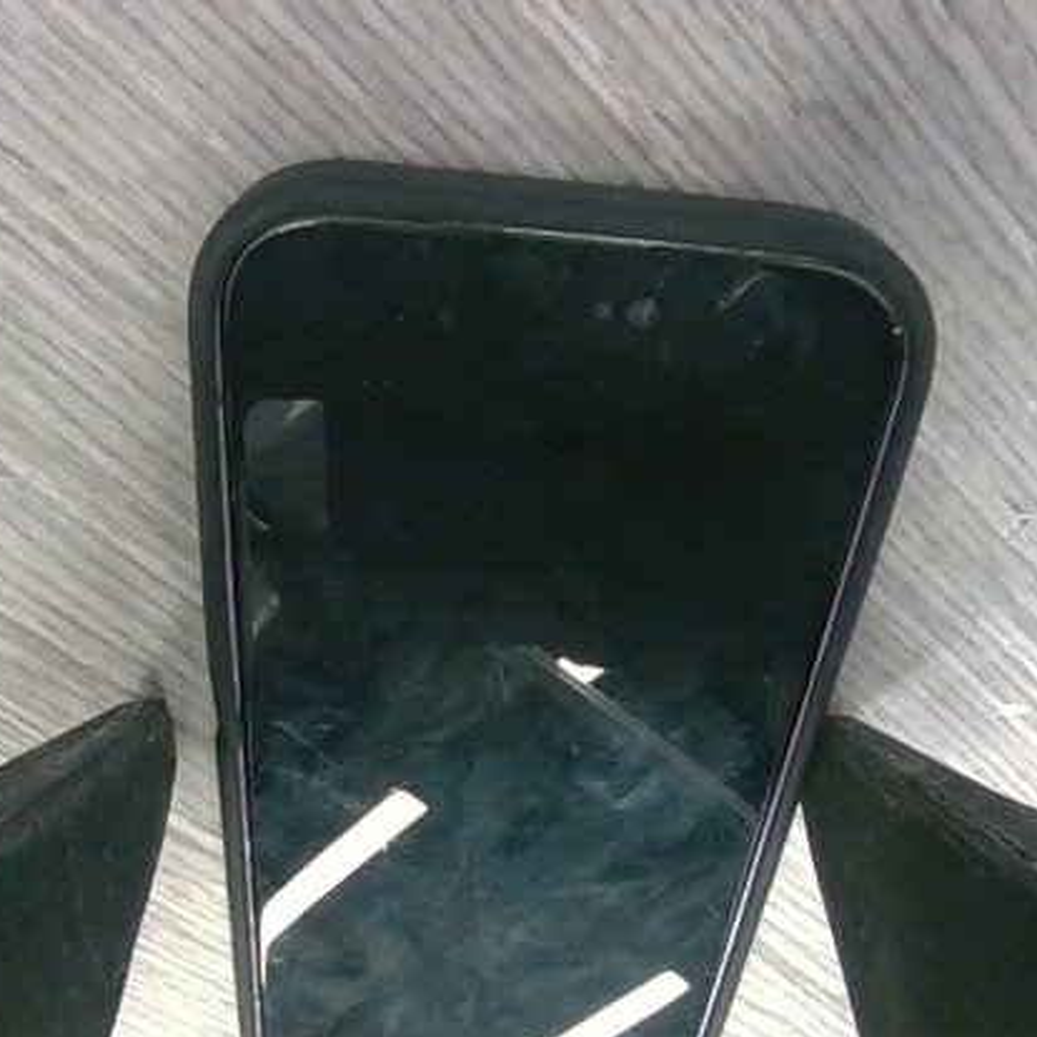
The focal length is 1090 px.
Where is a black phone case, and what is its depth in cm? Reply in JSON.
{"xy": [329, 189], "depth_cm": 10.7}
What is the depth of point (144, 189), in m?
0.112
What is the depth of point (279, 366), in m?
0.115
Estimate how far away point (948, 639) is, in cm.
14.2
